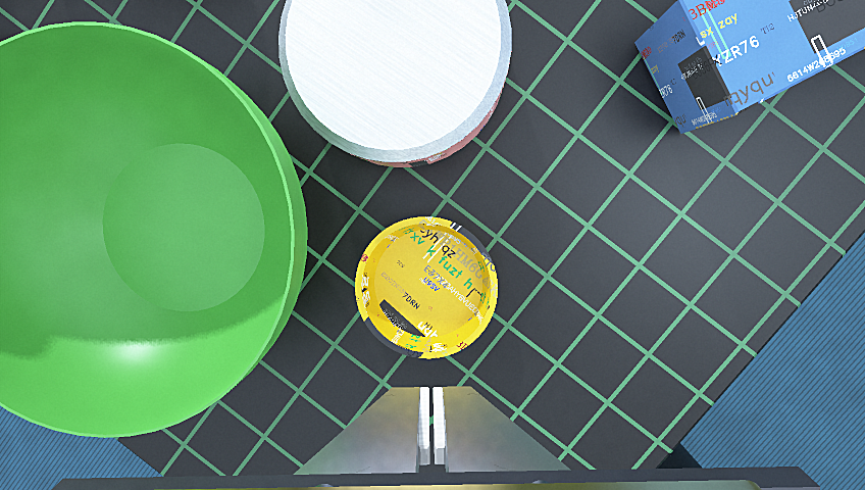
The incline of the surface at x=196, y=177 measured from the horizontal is 0°.
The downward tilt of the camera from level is 84°.
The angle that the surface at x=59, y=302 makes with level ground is 48°.
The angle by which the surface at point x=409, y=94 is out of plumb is 90°.
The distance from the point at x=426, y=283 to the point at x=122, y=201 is 5.3 inches.
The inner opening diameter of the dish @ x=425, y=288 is 2.1 inches.
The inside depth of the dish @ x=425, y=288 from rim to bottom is 0.5 inches.
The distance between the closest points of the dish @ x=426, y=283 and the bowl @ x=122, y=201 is 0.9 inches.
